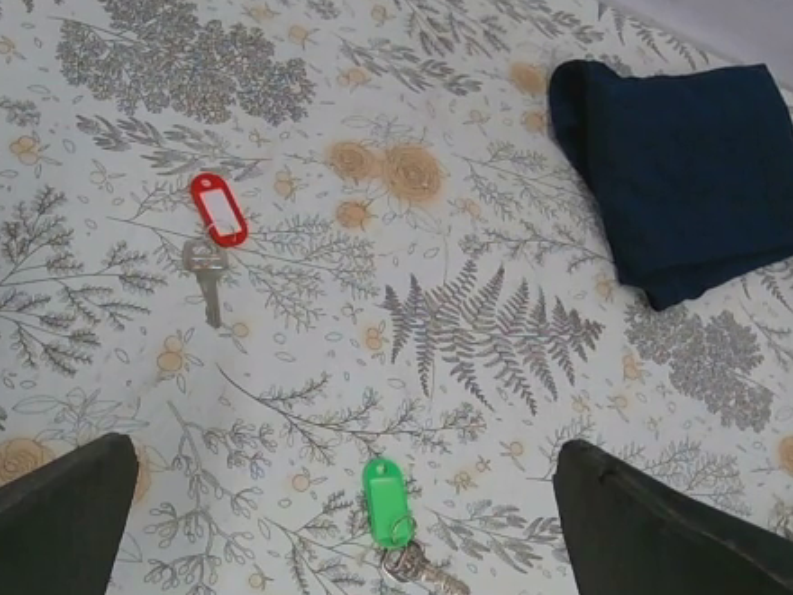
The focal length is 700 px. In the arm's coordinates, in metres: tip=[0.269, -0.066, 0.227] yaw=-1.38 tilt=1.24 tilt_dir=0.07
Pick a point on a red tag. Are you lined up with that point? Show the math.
Red tag: pixel (217, 211)
Going straight down, the gripper lands at: (195, 549)
Offset right in the picture ≈ -0.003 m
Offset up in the picture ≈ 0.187 m
Picture right, in the arm's axes = (cos(yaw), sin(yaw)) = (cos(-1.38), sin(-1.38)) = (0.190, -0.982)
Picture up, in the arm's axes = (-sin(yaw), cos(yaw)) = (0.982, 0.190)
Move = offset right · picture right + offset up · picture up = -0.003 · (0.190, -0.982) + 0.187 · (0.982, 0.190) = (0.183, 0.038) m
New position = tip + move = (0.269, -0.066) + (0.183, 0.038) = (0.452, -0.028) m
Distance to move = √(0.183² + 0.038²) = 0.187 m
Lined up (within 0.02 m)? 0.187 ≥ 0.02, so no
